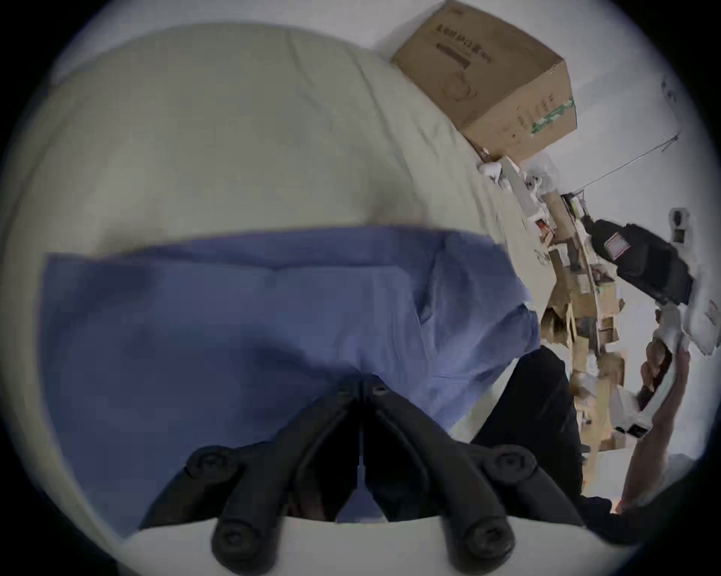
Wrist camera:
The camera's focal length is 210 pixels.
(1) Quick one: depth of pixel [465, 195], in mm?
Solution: 306 mm.
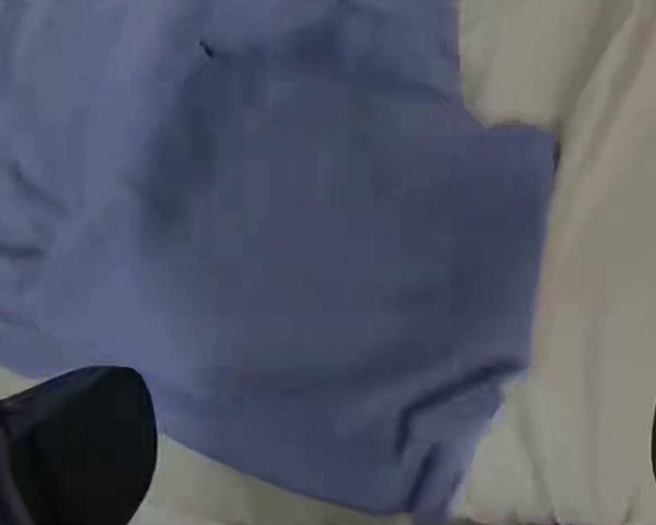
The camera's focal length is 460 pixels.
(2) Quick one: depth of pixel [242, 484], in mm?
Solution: 192 mm.
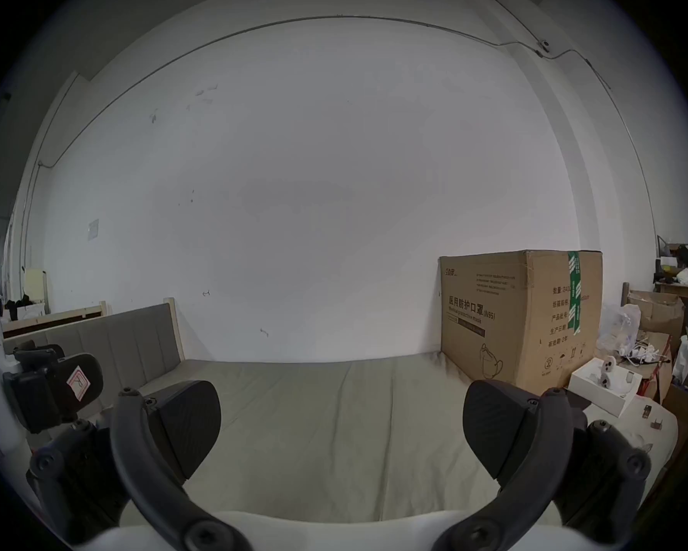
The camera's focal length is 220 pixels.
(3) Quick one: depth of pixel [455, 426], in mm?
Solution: 472 mm.
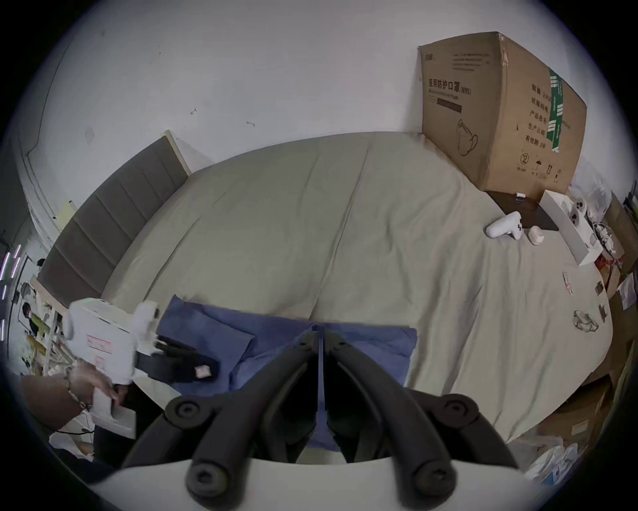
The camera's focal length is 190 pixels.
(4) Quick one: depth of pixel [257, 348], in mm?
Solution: 248 mm.
